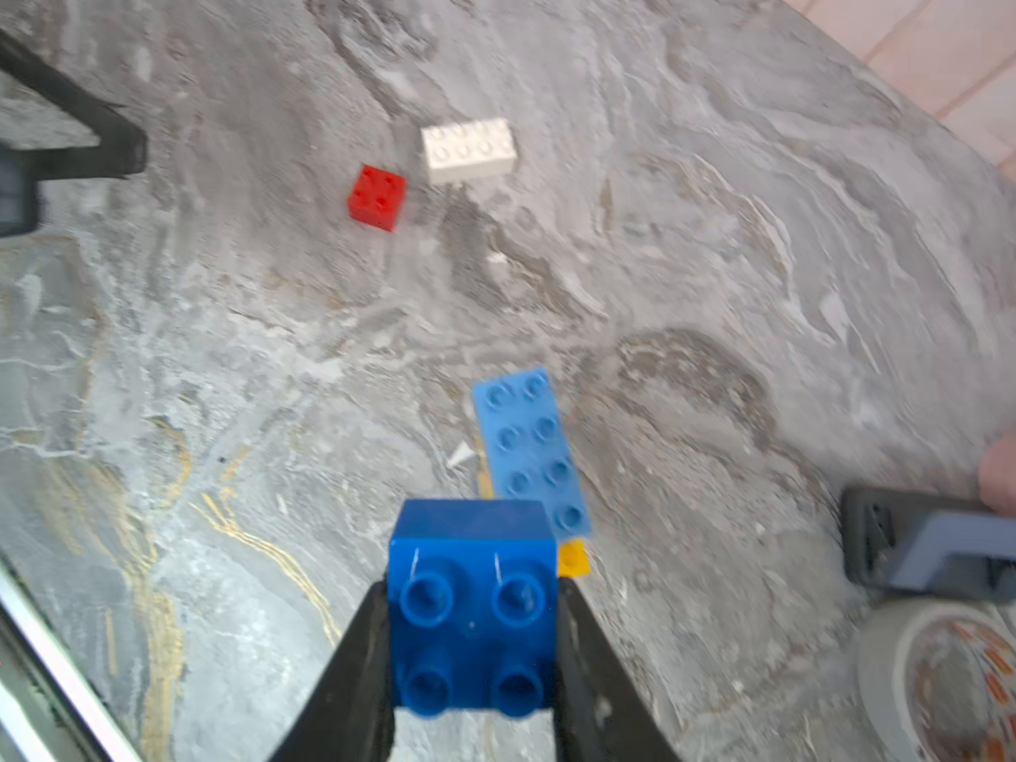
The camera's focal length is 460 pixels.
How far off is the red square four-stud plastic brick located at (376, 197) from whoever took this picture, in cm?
Its depth is about 31.7 cm.

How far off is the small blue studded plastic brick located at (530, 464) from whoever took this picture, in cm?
Its depth is about 19.1 cm.

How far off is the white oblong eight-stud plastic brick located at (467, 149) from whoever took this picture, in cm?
Its depth is about 33.1 cm.

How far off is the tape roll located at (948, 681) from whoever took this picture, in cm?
Its depth is about 26.6 cm.

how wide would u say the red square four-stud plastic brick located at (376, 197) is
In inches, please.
That'd be about 1.3 in.

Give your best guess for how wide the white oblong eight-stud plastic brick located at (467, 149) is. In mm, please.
Approximately 38 mm.

